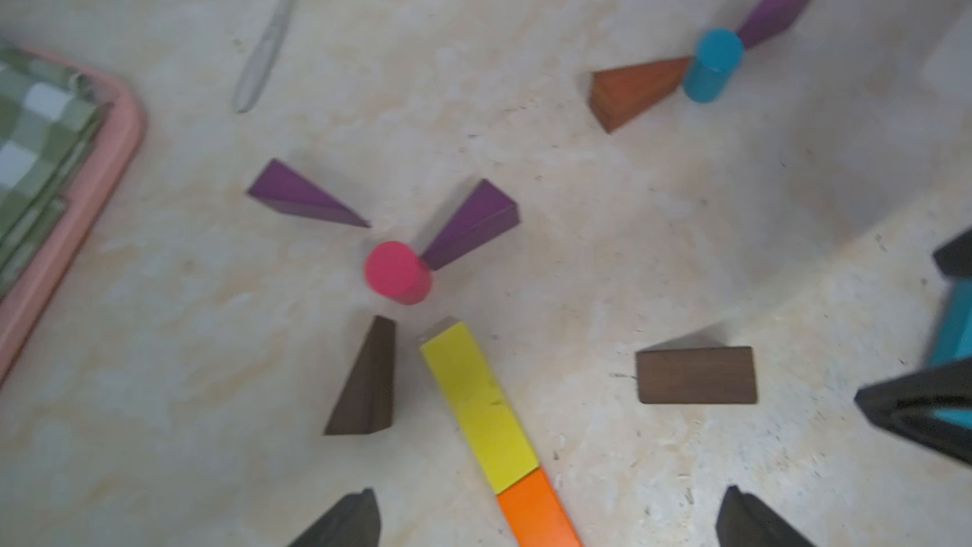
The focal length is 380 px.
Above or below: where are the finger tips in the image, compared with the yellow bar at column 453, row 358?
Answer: Below.
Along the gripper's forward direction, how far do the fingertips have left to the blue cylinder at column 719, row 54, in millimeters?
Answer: 205 millimeters.
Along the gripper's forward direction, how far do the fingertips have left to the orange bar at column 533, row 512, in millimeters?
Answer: 70 millimeters.
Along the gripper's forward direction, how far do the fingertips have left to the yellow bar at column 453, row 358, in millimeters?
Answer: 115 millimeters.
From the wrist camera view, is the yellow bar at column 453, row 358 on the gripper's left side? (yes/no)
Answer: Yes.
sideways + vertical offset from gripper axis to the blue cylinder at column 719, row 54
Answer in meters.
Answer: 0.111 meters to the right, then 0.103 meters up.
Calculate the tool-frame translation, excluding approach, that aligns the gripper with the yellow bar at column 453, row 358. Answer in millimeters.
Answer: 47 millimeters to the left, then 43 millimeters down.
